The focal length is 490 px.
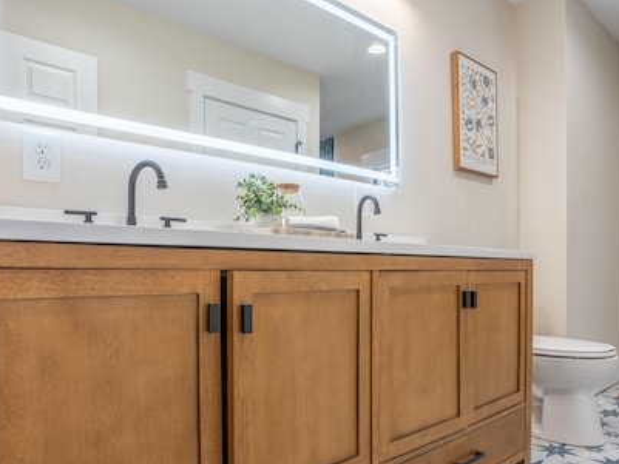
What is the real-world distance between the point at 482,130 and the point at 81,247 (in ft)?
7.40

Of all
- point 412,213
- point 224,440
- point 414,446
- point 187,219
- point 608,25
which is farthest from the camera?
point 608,25

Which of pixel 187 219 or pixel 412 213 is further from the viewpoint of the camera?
pixel 412 213

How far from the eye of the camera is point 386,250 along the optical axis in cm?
124

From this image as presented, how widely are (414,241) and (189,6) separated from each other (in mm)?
1192

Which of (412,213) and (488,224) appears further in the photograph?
(488,224)

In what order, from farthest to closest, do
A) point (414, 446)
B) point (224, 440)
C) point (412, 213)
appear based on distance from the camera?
point (412, 213) > point (414, 446) > point (224, 440)

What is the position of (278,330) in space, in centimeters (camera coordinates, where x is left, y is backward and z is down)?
(6, -101, 20)

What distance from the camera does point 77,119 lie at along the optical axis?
4.59ft

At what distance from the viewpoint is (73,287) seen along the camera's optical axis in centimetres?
81

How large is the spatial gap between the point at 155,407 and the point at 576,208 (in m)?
2.64

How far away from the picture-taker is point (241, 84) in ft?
5.71

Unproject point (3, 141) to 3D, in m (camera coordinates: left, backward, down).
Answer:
(0.71, -1.30, -0.21)

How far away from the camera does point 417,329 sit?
1294mm

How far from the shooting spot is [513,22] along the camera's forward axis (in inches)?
115

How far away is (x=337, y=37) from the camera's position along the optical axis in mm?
2030

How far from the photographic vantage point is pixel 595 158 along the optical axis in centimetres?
293

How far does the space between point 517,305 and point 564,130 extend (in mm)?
1490

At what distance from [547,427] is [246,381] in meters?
1.78

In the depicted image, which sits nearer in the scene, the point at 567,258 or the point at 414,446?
the point at 414,446

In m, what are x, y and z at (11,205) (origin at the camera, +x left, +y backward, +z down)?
(0.69, -1.29, -0.06)

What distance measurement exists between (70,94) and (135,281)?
764 mm

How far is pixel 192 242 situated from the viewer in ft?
3.04
